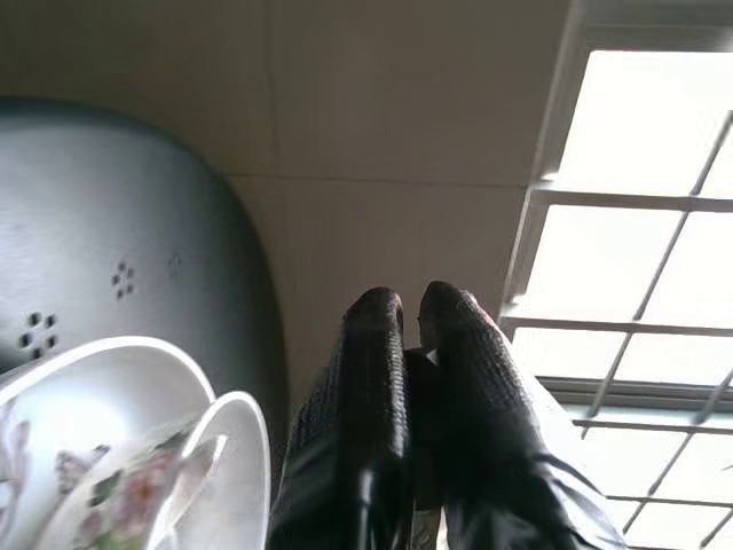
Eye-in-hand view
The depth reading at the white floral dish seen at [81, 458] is 23 cm.
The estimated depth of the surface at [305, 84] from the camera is 44 cm.
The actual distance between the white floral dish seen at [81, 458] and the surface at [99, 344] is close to 6 cm.
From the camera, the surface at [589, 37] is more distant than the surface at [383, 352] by 41 cm.
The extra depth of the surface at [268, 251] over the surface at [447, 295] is 48 cm.
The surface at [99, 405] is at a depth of 23 cm.
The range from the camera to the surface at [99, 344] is 21 cm.
